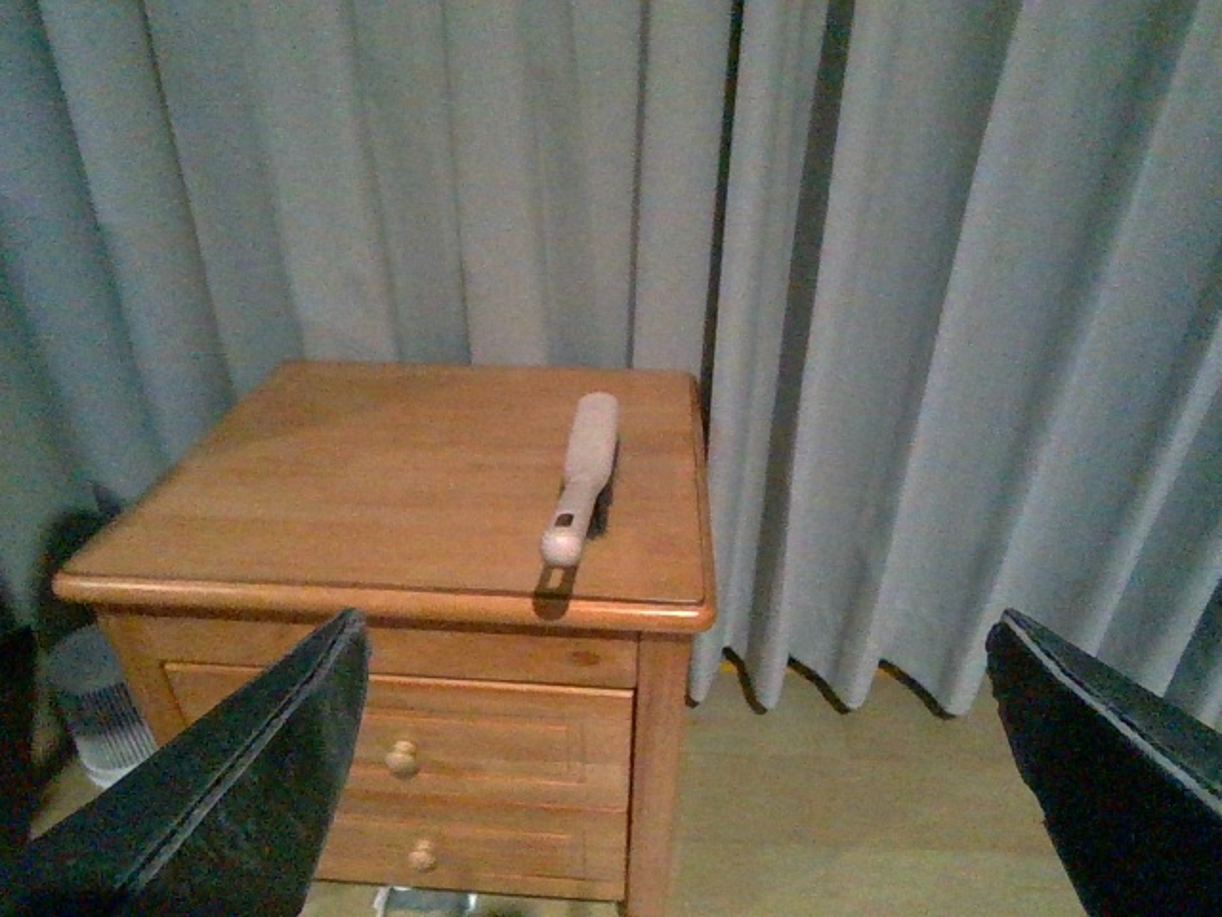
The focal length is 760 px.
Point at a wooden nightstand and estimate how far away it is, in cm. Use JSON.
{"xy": [388, 491], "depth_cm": 63.0}
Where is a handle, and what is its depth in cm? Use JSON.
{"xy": [401, 759], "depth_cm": 61.7}
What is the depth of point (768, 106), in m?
0.674
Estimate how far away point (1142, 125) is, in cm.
66.8
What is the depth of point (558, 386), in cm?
79.6
